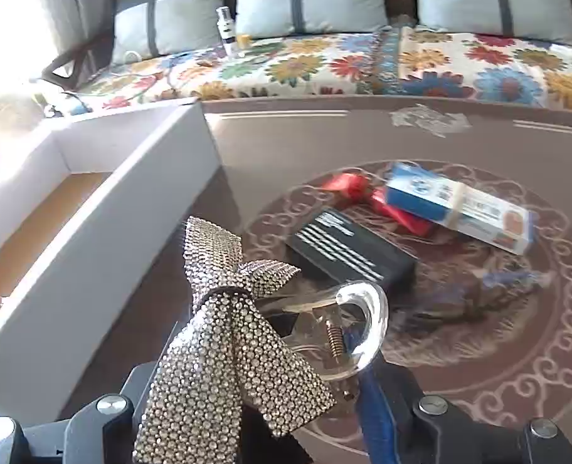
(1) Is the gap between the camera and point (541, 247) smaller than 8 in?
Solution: No.
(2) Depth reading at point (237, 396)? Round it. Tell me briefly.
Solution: About 3 in from the camera.
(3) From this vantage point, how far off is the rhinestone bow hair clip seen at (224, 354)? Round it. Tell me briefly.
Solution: Approximately 3 in.
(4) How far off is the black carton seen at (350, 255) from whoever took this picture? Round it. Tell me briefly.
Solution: The camera is 12 in from the black carton seen at (350, 255).
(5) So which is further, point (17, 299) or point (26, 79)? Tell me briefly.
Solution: Point (26, 79), I'd say.
